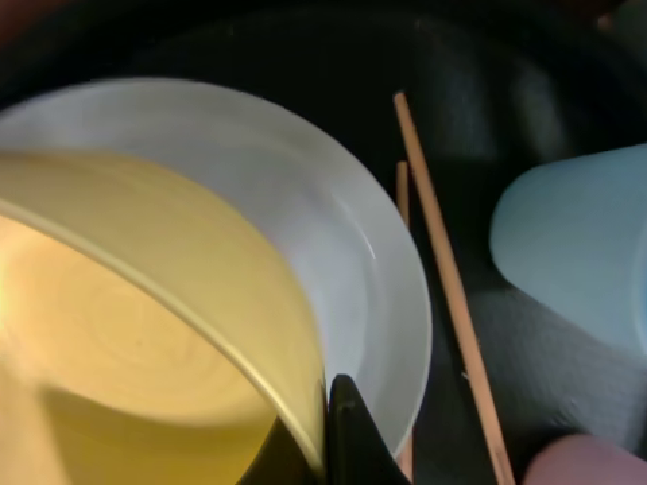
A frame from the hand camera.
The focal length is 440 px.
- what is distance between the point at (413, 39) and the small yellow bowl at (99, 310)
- 14.9 centimetres.
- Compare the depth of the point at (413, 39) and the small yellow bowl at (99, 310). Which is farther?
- The point at (413, 39).
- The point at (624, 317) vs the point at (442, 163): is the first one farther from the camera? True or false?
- False.
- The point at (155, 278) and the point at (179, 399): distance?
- 8.2 centimetres.
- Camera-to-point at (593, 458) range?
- 19.4 centimetres.
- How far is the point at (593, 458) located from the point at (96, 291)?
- 21.6 centimetres.
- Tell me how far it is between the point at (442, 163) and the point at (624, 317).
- 9.2 centimetres.
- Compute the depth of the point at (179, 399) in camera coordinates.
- 13.2 centimetres.
